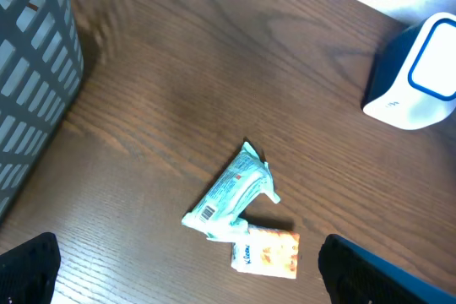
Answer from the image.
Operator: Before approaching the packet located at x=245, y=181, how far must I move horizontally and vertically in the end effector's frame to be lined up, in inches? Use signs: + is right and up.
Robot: 2.6, -3.8
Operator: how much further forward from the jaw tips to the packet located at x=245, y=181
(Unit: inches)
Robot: 7.8
